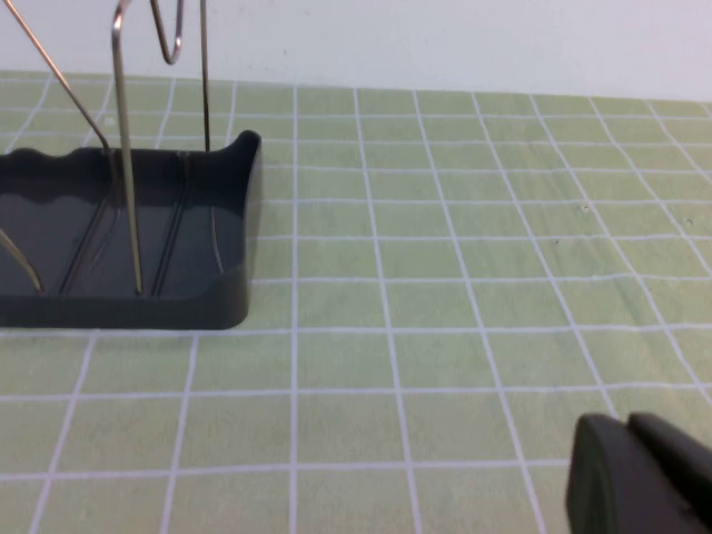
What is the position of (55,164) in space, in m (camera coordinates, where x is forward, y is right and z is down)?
(0.443, -0.194, -0.076)

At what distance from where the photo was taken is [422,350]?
36.7 centimetres

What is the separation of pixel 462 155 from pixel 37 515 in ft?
1.280

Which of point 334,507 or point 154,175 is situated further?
point 154,175

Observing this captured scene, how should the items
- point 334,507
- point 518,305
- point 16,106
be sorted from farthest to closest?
point 16,106 → point 518,305 → point 334,507

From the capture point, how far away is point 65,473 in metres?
0.293

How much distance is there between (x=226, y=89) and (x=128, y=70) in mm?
85

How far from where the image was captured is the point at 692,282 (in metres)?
0.436

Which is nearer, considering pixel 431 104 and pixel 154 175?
pixel 154 175

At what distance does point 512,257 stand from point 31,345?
287 millimetres

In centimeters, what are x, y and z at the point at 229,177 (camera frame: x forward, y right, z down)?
(45.9, -8.4, -7.1)

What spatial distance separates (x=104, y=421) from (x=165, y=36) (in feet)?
1.229

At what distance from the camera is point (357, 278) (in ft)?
1.345

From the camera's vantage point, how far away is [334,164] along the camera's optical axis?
51.1cm

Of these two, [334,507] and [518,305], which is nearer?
[334,507]

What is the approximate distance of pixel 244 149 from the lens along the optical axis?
45.2cm

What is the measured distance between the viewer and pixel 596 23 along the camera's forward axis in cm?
59.7

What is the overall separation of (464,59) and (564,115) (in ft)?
0.336

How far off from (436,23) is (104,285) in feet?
1.207

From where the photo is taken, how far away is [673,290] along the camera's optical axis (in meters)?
0.427

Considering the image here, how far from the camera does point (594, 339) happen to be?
1.269 feet

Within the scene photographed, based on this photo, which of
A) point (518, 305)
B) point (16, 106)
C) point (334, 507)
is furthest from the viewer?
point (16, 106)

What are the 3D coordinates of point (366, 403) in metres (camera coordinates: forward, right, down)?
(0.336, 0.006, 0.061)
